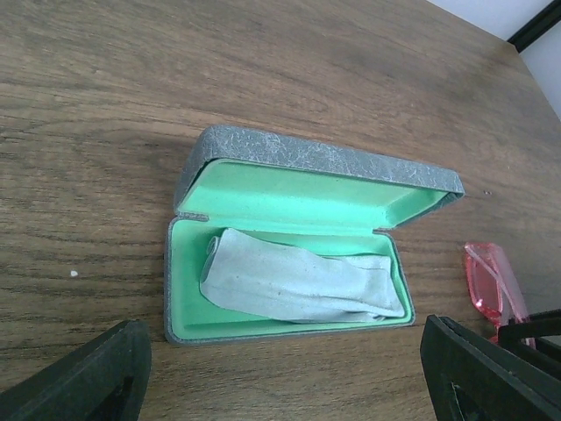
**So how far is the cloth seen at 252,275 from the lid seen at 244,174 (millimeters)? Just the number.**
58

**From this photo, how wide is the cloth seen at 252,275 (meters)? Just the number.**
0.042

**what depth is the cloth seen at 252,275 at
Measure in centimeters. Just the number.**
19.7

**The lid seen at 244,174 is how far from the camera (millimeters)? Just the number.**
179

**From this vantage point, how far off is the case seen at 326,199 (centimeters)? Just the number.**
22.3

